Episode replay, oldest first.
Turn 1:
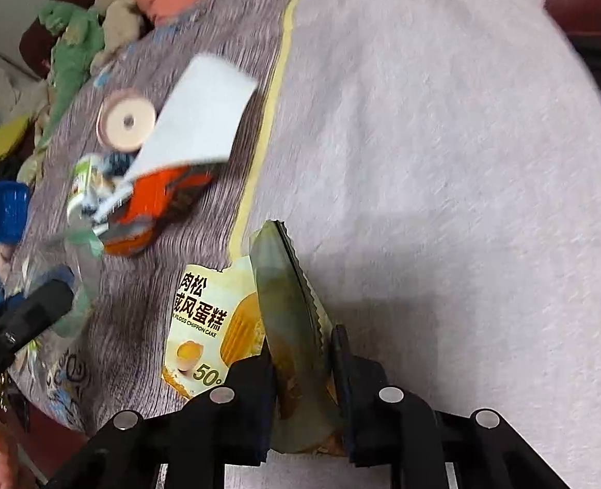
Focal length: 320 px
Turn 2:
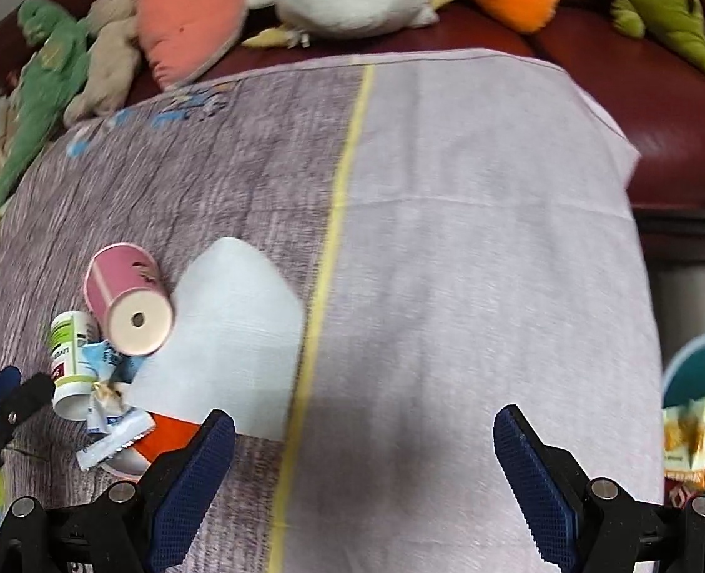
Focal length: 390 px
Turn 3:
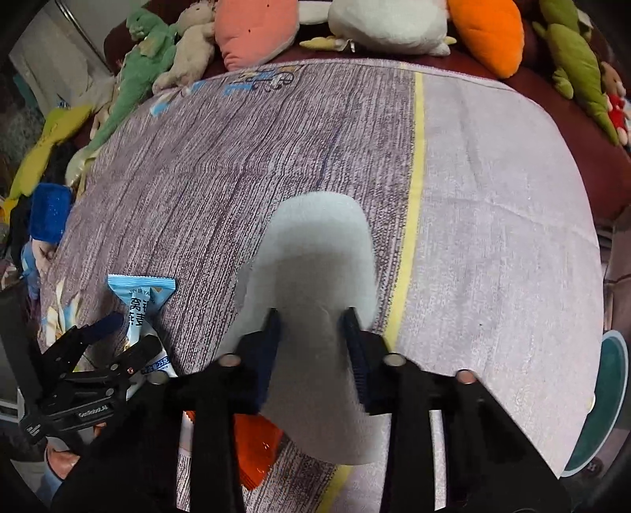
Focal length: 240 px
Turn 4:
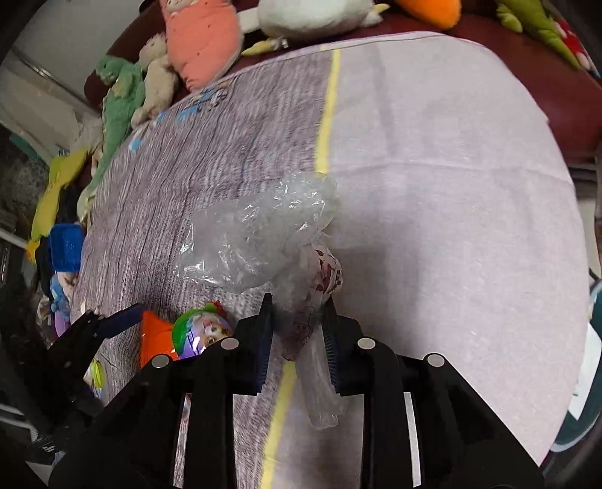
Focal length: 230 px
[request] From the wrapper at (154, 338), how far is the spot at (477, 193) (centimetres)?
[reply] 28.2
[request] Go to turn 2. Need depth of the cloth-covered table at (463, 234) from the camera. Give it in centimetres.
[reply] 28.8
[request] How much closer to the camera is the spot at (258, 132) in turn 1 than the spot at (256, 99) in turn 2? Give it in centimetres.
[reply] 19.1
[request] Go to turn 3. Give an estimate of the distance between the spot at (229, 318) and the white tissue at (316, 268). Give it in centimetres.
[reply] 9.6
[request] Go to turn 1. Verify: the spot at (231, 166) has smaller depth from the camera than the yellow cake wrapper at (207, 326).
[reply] No
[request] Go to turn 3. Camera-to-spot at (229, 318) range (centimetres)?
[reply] 18.7
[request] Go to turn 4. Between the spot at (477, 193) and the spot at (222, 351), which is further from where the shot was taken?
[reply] spot at (477, 193)
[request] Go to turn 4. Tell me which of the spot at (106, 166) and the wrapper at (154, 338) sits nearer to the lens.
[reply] wrapper at (154, 338)
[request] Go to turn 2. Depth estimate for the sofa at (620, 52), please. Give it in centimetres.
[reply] 49.8
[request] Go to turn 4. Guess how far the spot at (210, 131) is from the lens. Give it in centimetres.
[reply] 29.3
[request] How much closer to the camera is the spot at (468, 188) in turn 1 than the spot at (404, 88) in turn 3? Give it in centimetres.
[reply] 9.3
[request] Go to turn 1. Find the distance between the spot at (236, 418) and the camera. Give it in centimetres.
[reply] 7.1
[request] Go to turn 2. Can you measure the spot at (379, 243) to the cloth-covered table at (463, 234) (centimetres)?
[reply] 6.6
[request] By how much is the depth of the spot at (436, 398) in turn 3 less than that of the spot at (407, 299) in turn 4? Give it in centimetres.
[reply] 7.5
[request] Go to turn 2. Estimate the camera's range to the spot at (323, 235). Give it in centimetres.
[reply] 31.7
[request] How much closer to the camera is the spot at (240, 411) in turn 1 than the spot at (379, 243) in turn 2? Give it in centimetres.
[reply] 22.7
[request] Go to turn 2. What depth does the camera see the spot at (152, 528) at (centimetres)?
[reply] 6.1
